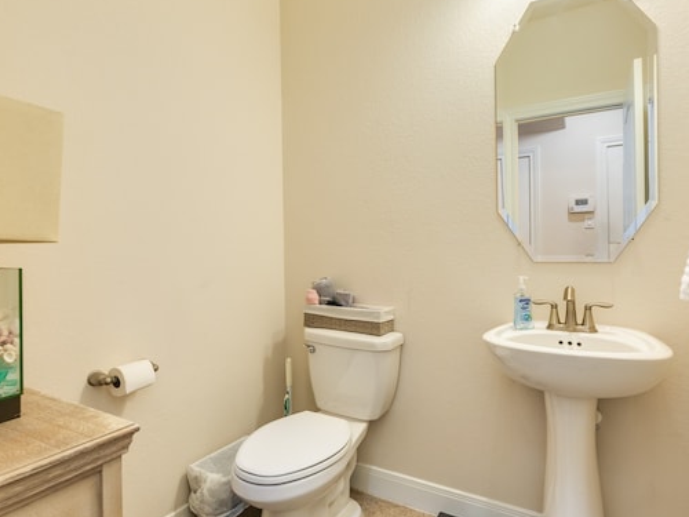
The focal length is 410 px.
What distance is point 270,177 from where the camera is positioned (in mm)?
2021

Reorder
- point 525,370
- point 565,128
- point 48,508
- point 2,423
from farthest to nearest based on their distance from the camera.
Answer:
1. point 565,128
2. point 525,370
3. point 2,423
4. point 48,508

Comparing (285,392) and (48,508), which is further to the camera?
(285,392)

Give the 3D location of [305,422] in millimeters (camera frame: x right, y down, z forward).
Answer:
(-147, 623, 1573)

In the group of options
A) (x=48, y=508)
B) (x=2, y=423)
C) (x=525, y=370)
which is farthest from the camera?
(x=525, y=370)

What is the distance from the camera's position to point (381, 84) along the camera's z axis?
1.80 meters

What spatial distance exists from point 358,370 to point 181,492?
81cm

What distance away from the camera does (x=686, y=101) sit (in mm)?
1243

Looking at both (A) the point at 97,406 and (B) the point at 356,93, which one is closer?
(A) the point at 97,406

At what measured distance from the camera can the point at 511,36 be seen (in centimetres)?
151

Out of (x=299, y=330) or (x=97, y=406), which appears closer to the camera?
(x=97, y=406)

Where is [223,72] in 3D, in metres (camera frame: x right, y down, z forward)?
(-0.52, -0.80, 1.77)

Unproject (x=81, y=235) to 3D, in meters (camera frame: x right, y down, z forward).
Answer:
(-0.82, -0.07, 1.31)

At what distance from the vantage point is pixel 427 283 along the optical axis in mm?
1710

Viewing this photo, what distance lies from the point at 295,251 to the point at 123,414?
997 mm

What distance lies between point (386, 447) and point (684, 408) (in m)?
1.12

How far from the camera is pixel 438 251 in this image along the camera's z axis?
1.68 metres

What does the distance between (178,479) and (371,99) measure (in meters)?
1.74

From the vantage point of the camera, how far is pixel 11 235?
2.44 ft

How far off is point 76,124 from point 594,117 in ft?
5.63

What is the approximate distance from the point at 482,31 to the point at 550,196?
698 millimetres

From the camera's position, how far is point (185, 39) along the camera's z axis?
1.60m

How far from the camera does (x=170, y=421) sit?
5.10 feet
